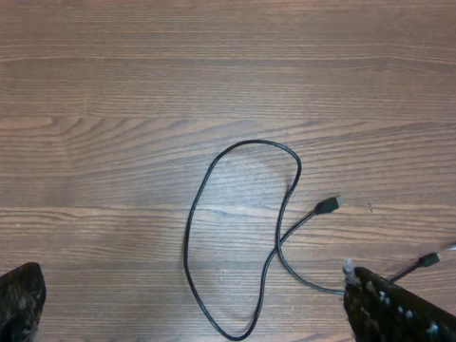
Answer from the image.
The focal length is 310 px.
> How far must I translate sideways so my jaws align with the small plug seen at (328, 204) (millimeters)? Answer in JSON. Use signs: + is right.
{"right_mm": 176}
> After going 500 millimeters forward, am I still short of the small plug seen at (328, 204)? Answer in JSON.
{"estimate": false}
